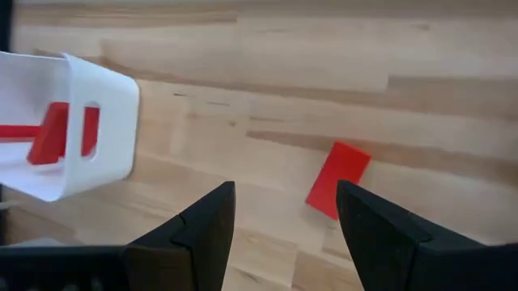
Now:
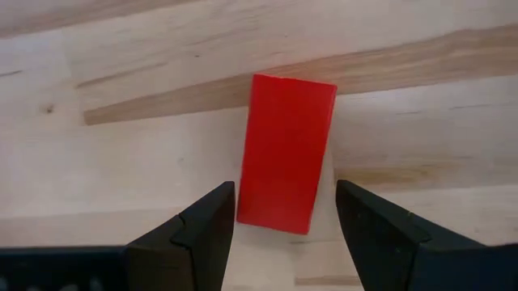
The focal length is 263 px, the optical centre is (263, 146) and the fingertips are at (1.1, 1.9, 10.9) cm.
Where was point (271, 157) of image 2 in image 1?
[333, 178]
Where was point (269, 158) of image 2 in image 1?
[332, 178]
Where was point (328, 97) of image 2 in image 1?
[365, 160]
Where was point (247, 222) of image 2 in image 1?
[310, 204]
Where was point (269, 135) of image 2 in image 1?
[334, 168]
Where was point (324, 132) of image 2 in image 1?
[359, 174]
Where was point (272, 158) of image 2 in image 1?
[333, 178]
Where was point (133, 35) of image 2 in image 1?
[285, 105]
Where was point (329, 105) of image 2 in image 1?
[365, 164]
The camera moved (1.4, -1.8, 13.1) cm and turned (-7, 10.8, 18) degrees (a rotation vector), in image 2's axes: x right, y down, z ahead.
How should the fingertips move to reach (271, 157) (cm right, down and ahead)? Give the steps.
Same point in image 1: (333, 178)
Lens distortion: small
Corrected for the turn = (333, 178) rotated by (7, -10.8, -18) degrees = (284, 131)
Parallax in y = 131 − 157 = -26 px
Pixels from centre = 131 − 146 = -15 px
Depth = (focal length × move down − pixels from centre × move ahead) / parallax = (263 × (-1.8) − (-15) × 13.1) / (-26) = (-473.4 − (-196.5)) / (-26) = -276.9 / (-26) = 10.6 cm
Right of the camera = (x − centre x) × depth / focal length = (271 − 263) × 10.6 / 263 = 0.3 cm
Down from the camera = (y − centre y) × depth / focal length = (157 − 146) × 10.6 / 263 = 0.4 cm
From the fingertips = (right, down, depth) − fingertips = (0.3, 0.4, 10.6) − (1.1, 1.9, 10.9) = (-0.8, -1.5, -0.3) cm
Would the fingertips close on that exact spot? maybe
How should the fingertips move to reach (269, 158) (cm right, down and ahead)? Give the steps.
Same point in image 1: (332, 178)
Lens distortion: small
Corrected for the turn = (332, 178) rotated by (7, -10.8, -18) degrees = (283, 131)
Parallax in y = 131 − 158 = -27 px
Pixels from centre = 131 − 146 = -15 px
Depth = (focal length × move down − pixels from centre × move ahead) / parallax = (263 × (-1.8) − (-15) × 13.1) / (-27) = (-473.4 − (-196.5)) / (-27) = -276.9 / (-27) = 10.3 cm
Right of the camera = (x − centre x) × depth / focal length = (269 − 263) × 10.3 / 263 = 0.2 cm
Down from the camera = (y − centre y) × depth / focal length = (158 − 146) × 10.3 / 263 = 0.5 cm
From the fingertips = (right, down, depth) − fingertips = (0.2, 0.5, 10.3) − (1.1, 1.9, 10.9) = (-0.9, -1.4, -0.6) cm
Would the fingertips close on that exact spot? maybe
